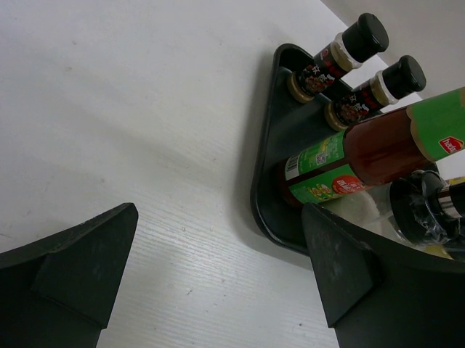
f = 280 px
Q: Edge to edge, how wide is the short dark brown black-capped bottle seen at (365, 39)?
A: 34 mm
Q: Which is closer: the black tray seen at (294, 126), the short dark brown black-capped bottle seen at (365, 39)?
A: The short dark brown black-capped bottle
